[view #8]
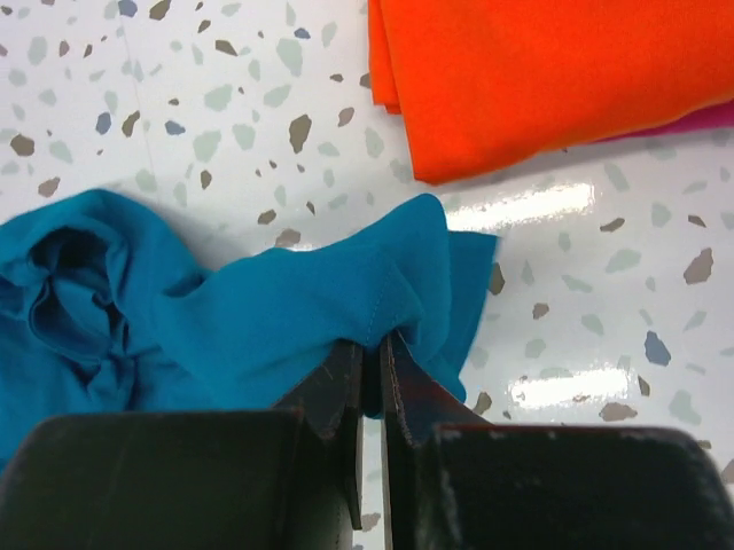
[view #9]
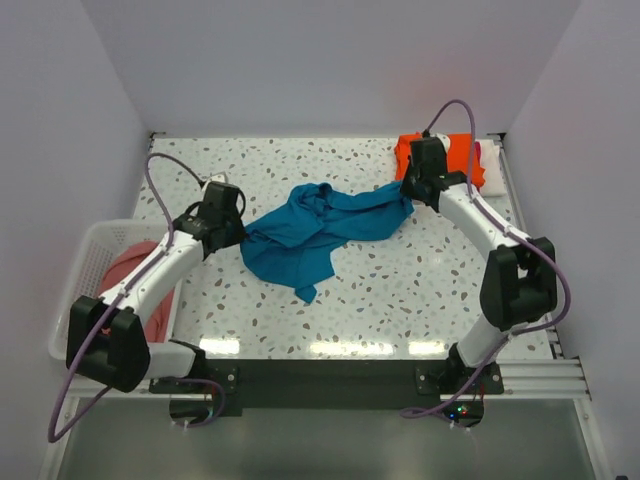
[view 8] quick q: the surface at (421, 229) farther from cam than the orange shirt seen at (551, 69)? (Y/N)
N
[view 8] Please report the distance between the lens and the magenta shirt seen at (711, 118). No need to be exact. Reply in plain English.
Around 22 centimetres.
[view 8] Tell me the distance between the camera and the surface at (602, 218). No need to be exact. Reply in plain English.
Roughly 27 centimetres.
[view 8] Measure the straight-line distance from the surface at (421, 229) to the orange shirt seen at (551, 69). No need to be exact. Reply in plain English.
Approximately 12 centimetres.
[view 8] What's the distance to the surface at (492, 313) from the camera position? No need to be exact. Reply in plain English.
28 centimetres from the camera.
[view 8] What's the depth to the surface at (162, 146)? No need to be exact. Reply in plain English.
Approximately 31 centimetres.
